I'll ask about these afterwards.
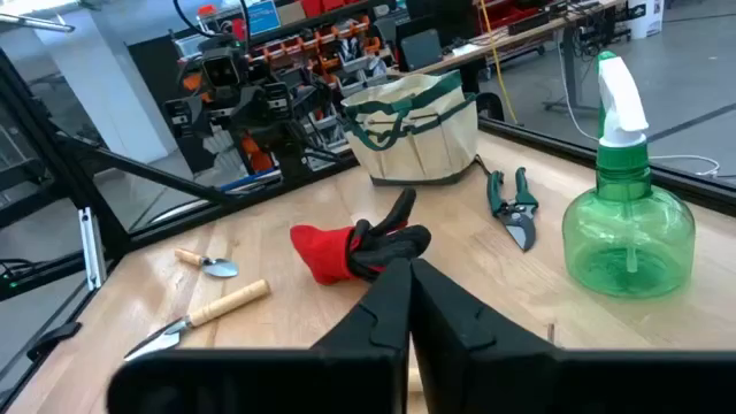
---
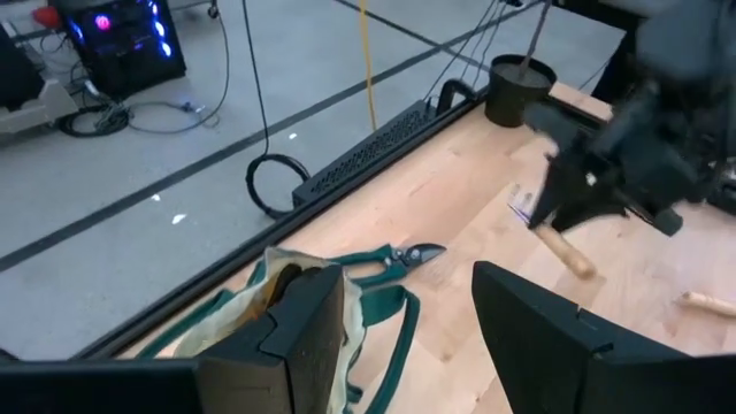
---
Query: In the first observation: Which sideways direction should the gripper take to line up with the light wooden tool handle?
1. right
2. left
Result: 2.
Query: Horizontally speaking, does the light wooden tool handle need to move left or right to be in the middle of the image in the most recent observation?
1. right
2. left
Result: 2.
